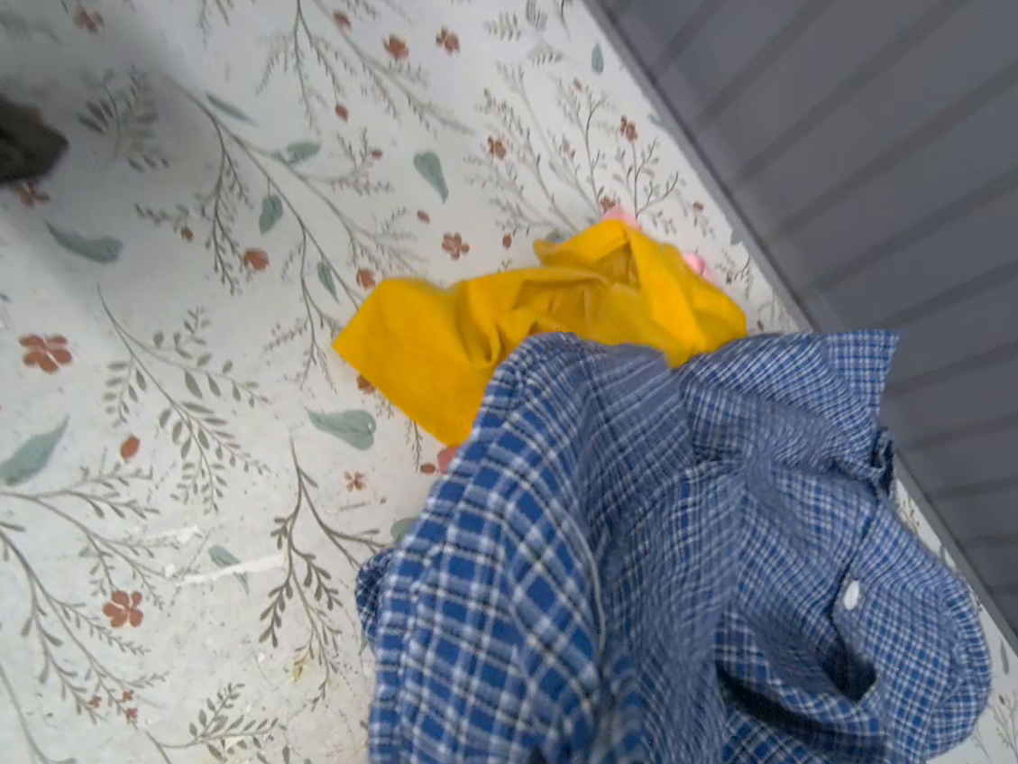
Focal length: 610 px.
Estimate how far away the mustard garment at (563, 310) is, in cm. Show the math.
Real span ≈ 18.3 cm
Opposite edges: (369, 381), (687, 266)
Apparent span = √((687 - 369)² + (381 - 266)²) = 338 px
Depth = focal length · real span / apparent span = 610 · 18.3 / 338 = 33.0 cm
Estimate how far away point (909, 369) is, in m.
0.535
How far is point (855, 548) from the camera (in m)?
0.279
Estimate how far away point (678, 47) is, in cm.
50.7
